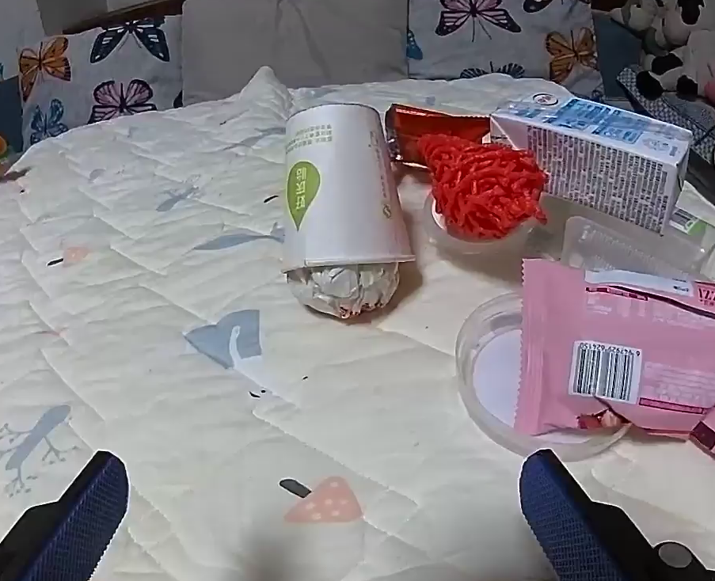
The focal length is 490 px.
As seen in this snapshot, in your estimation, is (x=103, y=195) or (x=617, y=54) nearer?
(x=103, y=195)

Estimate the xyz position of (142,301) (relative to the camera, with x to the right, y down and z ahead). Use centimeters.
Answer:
(-13.5, 0.6, 28.6)

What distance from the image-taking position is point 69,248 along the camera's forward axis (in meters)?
0.35

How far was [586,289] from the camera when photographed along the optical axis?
7.64 inches

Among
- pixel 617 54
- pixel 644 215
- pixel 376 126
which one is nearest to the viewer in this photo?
pixel 644 215

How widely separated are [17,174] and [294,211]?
490 millimetres

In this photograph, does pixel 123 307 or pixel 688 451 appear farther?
pixel 123 307

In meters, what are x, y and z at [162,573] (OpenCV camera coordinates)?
(-0.073, 0.108, 0.153)

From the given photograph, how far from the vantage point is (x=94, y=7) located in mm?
1522

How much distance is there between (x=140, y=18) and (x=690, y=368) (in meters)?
1.39

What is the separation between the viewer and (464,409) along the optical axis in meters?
0.21

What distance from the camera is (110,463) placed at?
9.5cm

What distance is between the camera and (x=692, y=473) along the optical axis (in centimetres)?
17.0

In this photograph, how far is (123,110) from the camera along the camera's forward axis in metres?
1.10

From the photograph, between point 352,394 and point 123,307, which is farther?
point 123,307

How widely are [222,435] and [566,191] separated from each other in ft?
0.69

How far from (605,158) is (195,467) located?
24.0 cm

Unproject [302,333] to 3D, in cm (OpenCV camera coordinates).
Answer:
(-2.9, 2.3, 25.4)

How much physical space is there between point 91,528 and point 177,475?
0.12 metres

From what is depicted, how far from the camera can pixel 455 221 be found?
0.795ft

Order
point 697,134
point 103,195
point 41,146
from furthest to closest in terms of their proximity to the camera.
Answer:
1. point 697,134
2. point 41,146
3. point 103,195

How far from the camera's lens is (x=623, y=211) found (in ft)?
0.72

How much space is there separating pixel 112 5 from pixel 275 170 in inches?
75.24
